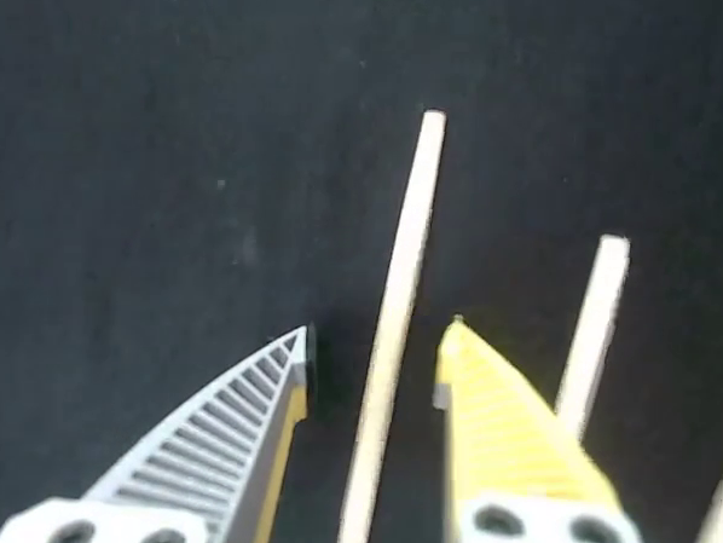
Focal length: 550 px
[INFO] pixel (39, 149) camera depth: 5.4 inches
[INFO] pixel (186, 331) distance to camera: 5.5 inches
[INFO] true distance pixel (180, 169) to pixel (533, 90): 3.4 inches
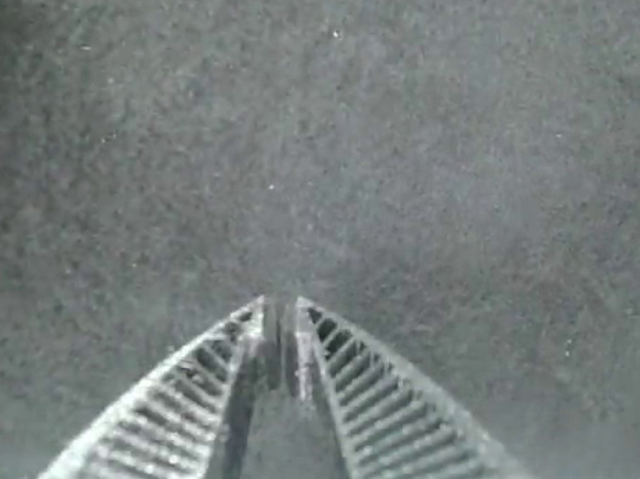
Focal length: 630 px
[INFO] pixel (461, 260) camera depth: 6.6 inches
[INFO] pixel (404, 336) distance to camera: 6.6 inches
[INFO] true distance pixel (461, 260) to pixel (85, 60): 4.3 inches
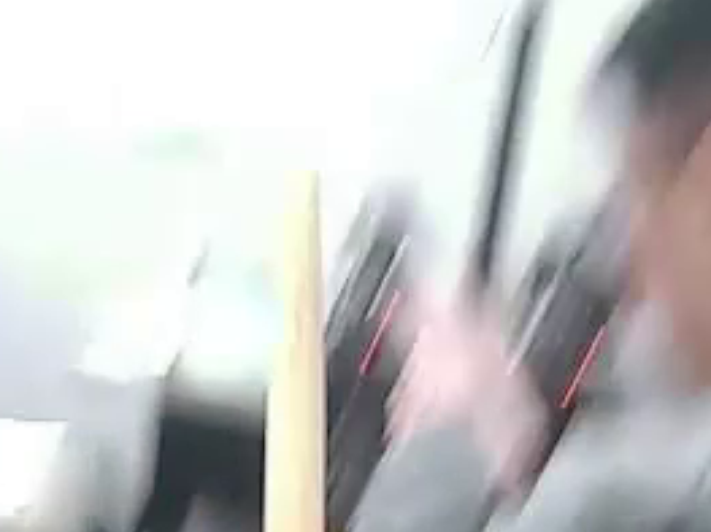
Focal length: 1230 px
[INFO] pixel (9, 409) camera depth: 80.0 inches
[INFO] pixel (90, 14) distance to camera: 78.1 inches
[INFO] true distance pixel (9, 409) to pixel (160, 193): 17.6 inches
